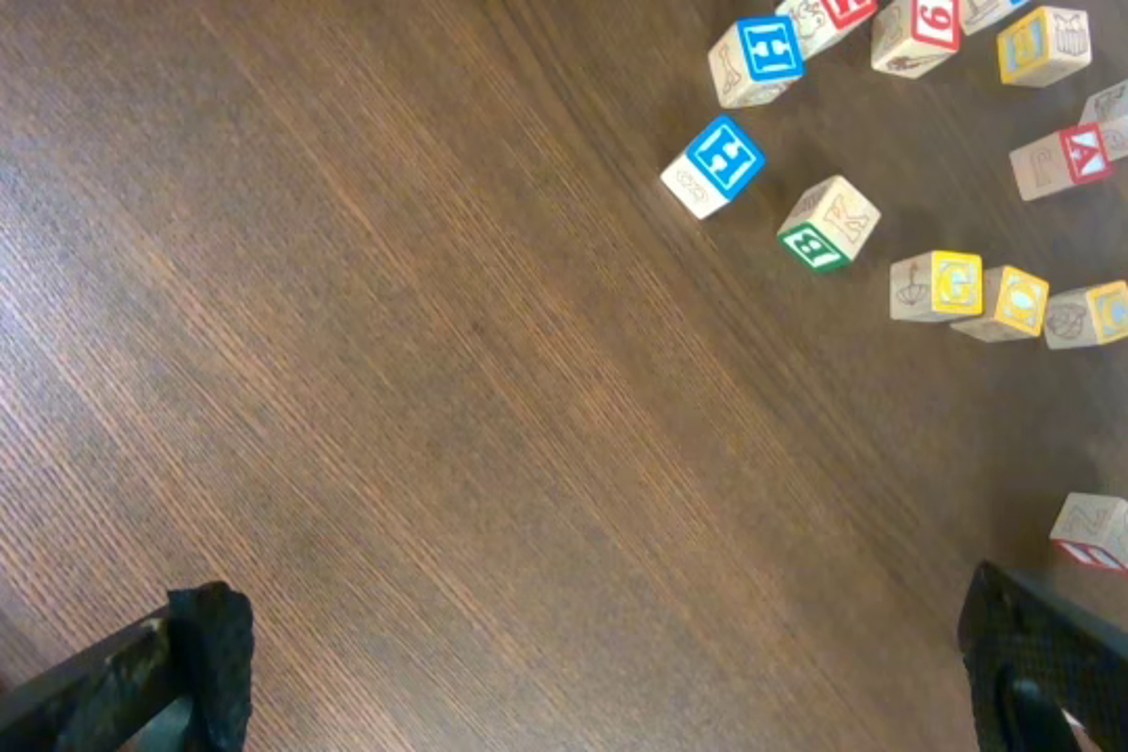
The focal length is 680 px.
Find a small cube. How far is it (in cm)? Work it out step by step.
Position in the image: (1101, 533)
Opposite edges: (1089, 565), (1117, 497)
Size in the image = sqrt((1117 - 1089)^2 + (565 - 497)^2) = 74 px
Real size: about 4.1 cm
Depth = focal length * real size / size in the image = 680 * 4.1 / 74 = 37.7 cm
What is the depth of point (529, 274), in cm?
30.9
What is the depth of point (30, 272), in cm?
25.7
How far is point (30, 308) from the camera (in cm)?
25.6
